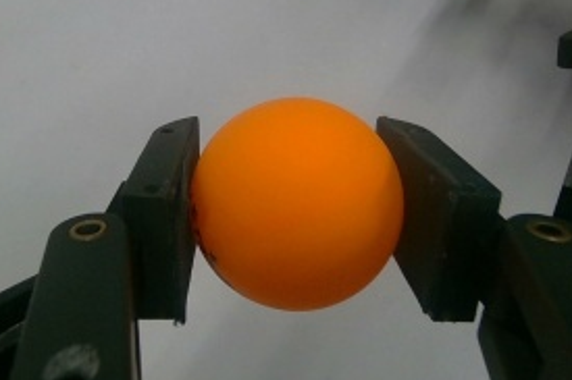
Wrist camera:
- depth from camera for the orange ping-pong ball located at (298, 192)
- 78 mm
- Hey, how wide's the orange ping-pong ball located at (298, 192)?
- 39 mm
